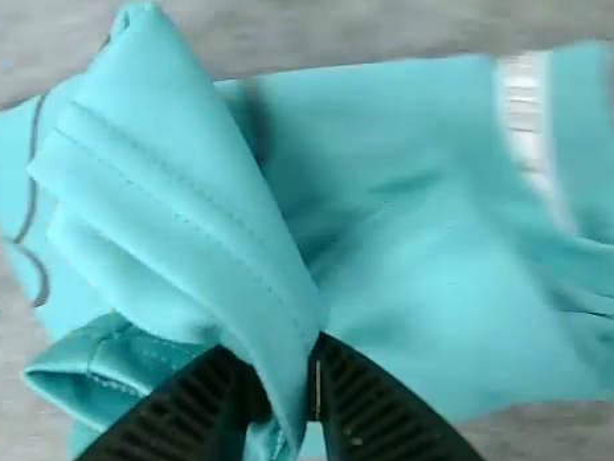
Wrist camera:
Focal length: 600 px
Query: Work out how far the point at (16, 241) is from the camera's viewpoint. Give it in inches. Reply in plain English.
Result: The point at (16, 241) sits 7.3 in from the camera.
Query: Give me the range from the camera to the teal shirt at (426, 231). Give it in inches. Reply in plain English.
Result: Relative to the camera, the teal shirt at (426, 231) sits at a depth of 6.8 in.
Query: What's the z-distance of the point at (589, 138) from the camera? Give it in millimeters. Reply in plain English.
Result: Measured from the camera, the point at (589, 138) is 170 mm away.
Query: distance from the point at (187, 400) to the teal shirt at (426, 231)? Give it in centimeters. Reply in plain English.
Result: From the point at (187, 400) to the teal shirt at (426, 231) it is 9.5 cm.
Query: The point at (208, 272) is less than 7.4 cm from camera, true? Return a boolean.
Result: False
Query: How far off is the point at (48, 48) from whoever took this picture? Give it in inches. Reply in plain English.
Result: Seen from the camera, the point at (48, 48) lies at a depth of 7.1 in.
